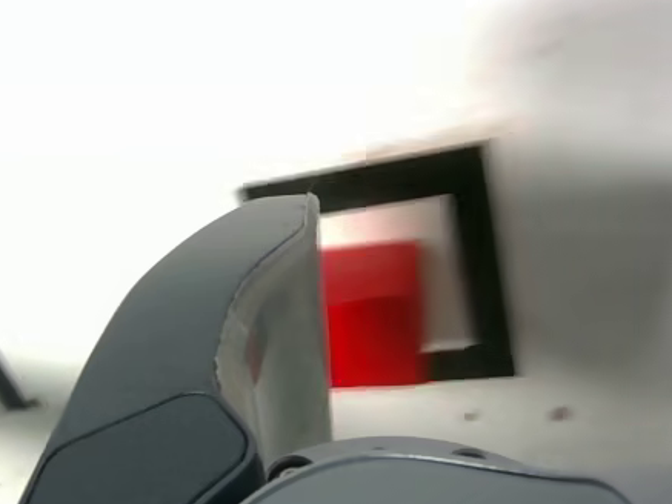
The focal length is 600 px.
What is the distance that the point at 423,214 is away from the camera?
23.0 cm

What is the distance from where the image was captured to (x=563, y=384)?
0.256 meters

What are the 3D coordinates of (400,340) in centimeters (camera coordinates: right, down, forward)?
(2.3, 3.2, 21.6)

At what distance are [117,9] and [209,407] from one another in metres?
0.186

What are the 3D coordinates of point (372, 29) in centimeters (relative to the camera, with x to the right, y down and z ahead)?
(1.2, -7.4, 20.0)

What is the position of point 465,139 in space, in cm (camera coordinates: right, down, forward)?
(4.5, -4.0, 21.3)

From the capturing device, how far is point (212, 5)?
206mm

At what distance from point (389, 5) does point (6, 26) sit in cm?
14.6

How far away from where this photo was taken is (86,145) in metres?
0.243

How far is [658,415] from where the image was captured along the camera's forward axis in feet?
0.836

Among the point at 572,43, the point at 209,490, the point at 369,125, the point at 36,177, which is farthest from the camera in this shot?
the point at 36,177

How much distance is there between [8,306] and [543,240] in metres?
0.256

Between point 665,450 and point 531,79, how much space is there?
17.5 cm

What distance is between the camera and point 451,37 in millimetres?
197

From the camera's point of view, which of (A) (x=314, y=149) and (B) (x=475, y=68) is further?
(A) (x=314, y=149)

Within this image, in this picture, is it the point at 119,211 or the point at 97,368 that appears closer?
the point at 97,368

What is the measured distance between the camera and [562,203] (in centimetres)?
21.8

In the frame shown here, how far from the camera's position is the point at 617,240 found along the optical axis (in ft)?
0.724

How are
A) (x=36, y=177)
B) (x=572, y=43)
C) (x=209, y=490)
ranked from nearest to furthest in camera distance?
(x=209, y=490) → (x=572, y=43) → (x=36, y=177)

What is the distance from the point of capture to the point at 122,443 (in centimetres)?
7.0

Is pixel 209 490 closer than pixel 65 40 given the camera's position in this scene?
Yes

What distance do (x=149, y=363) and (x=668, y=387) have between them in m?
0.234

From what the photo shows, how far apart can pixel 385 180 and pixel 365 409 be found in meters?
0.117
